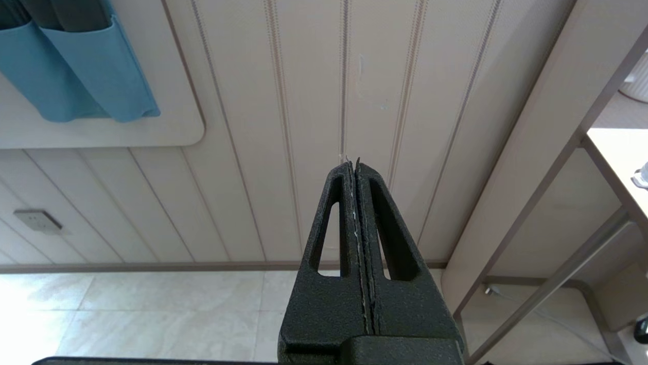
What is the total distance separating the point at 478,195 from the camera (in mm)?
878

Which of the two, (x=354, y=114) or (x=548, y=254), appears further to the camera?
(x=548, y=254)

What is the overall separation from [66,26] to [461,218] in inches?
37.70

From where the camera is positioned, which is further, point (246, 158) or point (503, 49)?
point (246, 158)

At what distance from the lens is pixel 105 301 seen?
1099 mm

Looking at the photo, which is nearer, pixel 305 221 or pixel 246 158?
pixel 246 158

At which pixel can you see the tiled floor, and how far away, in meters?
[148,315], 1.058 meters

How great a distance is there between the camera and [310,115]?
70.4 cm

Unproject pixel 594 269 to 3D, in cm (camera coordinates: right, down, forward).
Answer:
(83.7, 26.9, 104.2)

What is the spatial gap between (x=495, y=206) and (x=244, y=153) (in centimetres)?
58.3

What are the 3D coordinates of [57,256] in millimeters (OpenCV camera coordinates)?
(-883, 245, 1117)

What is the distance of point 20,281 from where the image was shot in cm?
117.8

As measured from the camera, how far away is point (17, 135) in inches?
28.58

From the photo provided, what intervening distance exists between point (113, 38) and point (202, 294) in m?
0.809

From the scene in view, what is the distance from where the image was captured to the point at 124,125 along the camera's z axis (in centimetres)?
70.4

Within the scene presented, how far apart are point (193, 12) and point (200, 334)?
878mm

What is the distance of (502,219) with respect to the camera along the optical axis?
71.4cm

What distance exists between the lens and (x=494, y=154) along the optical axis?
0.777 meters
